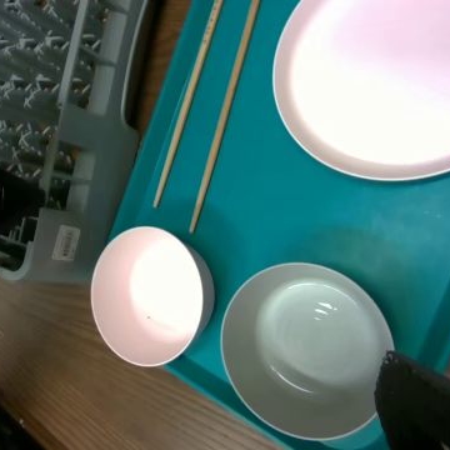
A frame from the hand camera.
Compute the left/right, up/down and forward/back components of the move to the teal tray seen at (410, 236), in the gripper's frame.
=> It's 17cm to the right, 6cm down and 19cm forward in the gripper's frame.
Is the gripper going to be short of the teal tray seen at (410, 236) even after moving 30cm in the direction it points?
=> no
